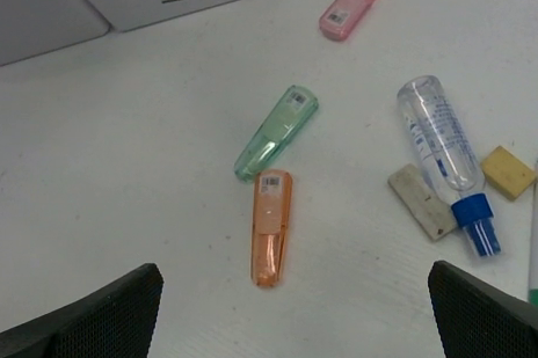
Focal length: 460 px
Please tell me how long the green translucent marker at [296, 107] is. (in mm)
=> roughly 85 mm
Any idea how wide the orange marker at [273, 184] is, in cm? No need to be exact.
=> roughly 2 cm
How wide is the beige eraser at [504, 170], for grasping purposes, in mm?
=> roughly 32 mm
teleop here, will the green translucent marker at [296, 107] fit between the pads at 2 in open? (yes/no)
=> yes
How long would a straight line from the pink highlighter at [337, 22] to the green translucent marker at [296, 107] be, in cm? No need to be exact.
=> roughly 8 cm
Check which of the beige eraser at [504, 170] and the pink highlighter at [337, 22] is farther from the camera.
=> the pink highlighter
